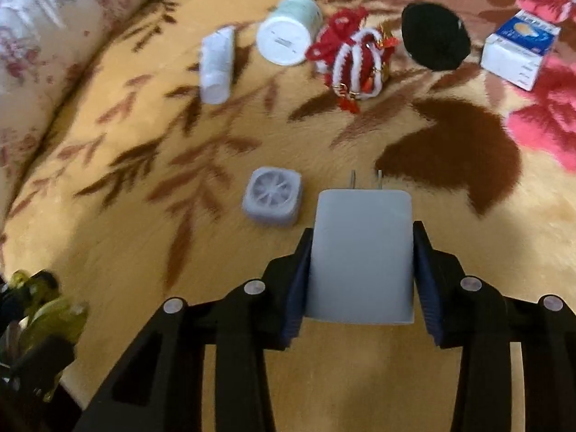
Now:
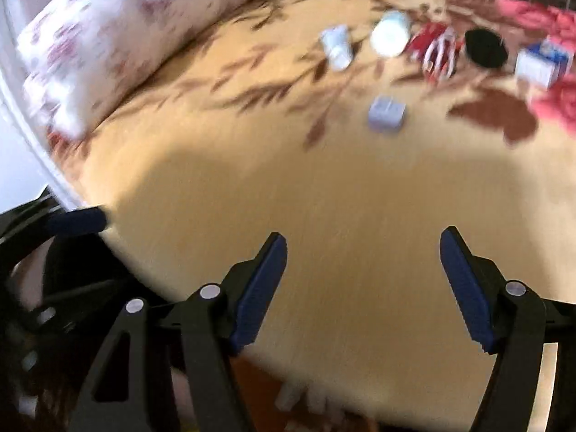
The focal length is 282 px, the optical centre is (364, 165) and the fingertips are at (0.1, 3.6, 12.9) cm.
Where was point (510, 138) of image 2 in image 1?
[480, 199]
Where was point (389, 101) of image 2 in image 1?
[274, 175]
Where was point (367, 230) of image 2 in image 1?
out of view
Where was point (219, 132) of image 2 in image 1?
[83, 243]
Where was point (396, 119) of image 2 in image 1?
[287, 208]
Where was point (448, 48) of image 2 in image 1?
[373, 48]
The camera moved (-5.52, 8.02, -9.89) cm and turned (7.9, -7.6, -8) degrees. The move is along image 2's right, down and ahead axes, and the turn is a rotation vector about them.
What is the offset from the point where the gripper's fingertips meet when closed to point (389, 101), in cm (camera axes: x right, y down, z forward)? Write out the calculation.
In image 1: (274, 175)
Lens distortion: small
Without the rotation = (274, 175) rotated by (-7.9, 7.6, 8) degrees = (310, 203)
Disparity in y = 203 - 101 = 102 px
Pixels from centre = 203 - 165 = 38 px
Depth = (focal length * move down - pixels from centre * move ahead) / disparity = (282 * 8.02 - 38 * (-9.89)) / 102 = (2261.64 - (-375.82)) / 102 = 2637.46 / 102 = 25.9 cm
Right of the camera ~ 2.4 cm
Down from the camera ~ -6.0 cm
From the fingertips = (right, down, depth) - fingertips = (2.4, -6.0, 25.9) - (0.1, 3.6, 12.9) = (2.3, -9.6, 13.0) cm
Between the fingers? no
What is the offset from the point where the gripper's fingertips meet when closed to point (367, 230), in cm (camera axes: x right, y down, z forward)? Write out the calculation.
In image 1: out of view, so can't triangulate
Depth ~ 15.9 cm
Right of the camera = (x - centre x) * depth / focal length = (367 - 364) * 15.9 / 282 = 0.2 cm
Down from the camera = (y - centre y) * depth / focal length = (230 - 165) * 15.9 / 282 = 3.7 cm
From the fingertips = (right, down, depth) - fingertips = (0.2, 3.7, 15.9) - (0.1, 3.6, 12.9) = (0.1, 0.1, 3.0) cm
Between the fingers? no
